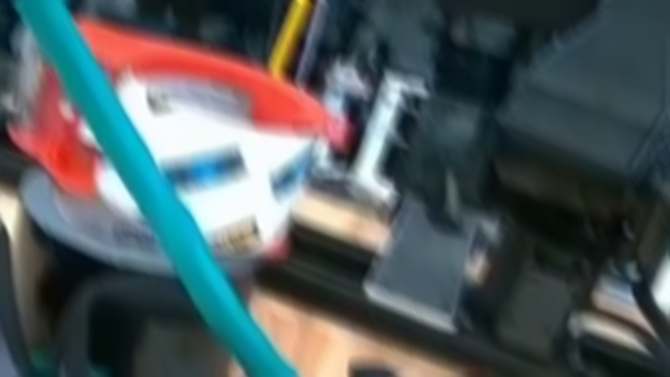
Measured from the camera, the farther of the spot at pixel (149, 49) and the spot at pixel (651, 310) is the spot at pixel (651, 310).
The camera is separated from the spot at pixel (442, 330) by 441 millimeters.
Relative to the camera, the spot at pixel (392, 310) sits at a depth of 442 millimeters.
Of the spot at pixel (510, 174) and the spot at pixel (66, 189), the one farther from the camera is the spot at pixel (510, 174).
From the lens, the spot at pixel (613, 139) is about 389 millimeters away.
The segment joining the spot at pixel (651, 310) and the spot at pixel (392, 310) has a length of 126 millimeters.
